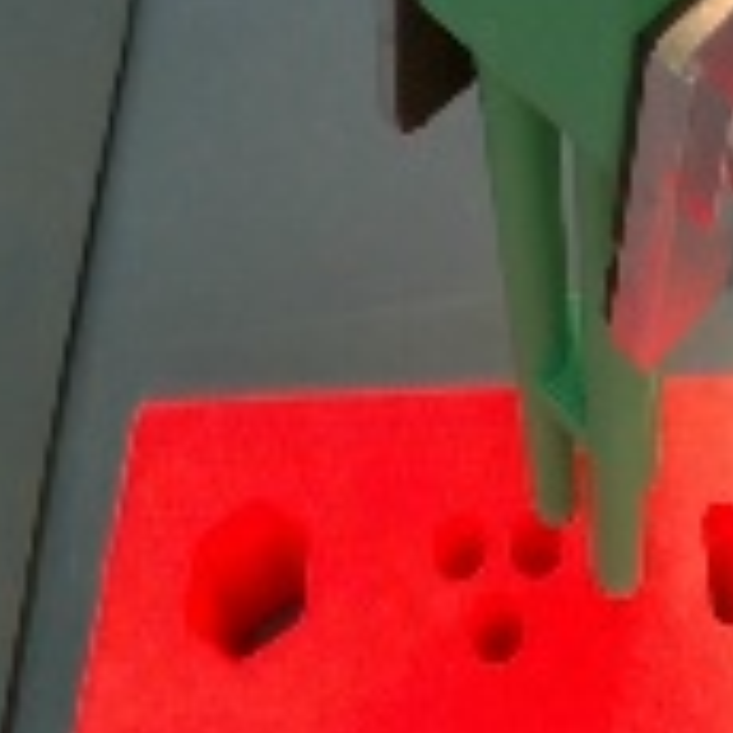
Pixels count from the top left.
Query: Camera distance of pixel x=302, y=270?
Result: Around 15.0 inches.
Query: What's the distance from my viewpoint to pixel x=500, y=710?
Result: Around 9.6 inches.
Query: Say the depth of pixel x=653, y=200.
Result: Around 4.9 inches.
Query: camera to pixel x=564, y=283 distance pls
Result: Around 6.8 inches.
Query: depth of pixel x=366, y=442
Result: Around 11.2 inches.
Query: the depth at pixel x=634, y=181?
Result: Around 5.0 inches.
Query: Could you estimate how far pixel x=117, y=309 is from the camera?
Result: Around 15.3 inches.
